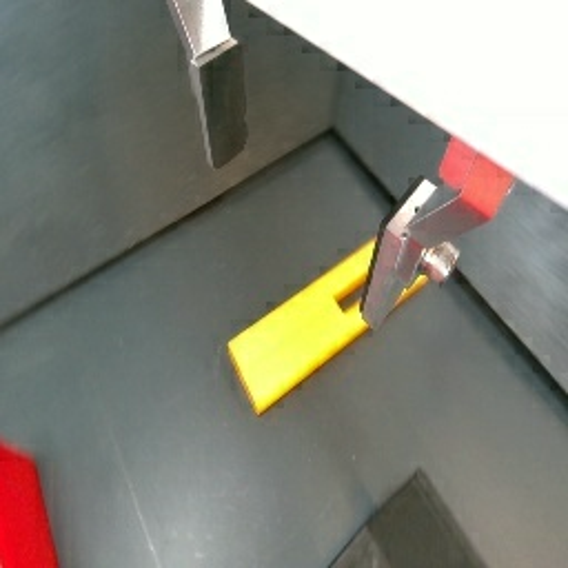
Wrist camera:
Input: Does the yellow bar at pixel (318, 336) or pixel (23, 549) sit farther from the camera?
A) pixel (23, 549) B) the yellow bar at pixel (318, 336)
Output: B)
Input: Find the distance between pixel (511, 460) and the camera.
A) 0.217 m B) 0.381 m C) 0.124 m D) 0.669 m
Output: A)
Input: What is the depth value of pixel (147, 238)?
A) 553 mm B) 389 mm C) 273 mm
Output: C)
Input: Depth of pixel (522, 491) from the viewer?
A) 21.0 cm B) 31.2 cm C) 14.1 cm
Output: A)
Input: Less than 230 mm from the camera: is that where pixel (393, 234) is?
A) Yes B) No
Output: A)
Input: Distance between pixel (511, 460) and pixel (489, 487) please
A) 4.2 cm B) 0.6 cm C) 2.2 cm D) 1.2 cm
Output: C)
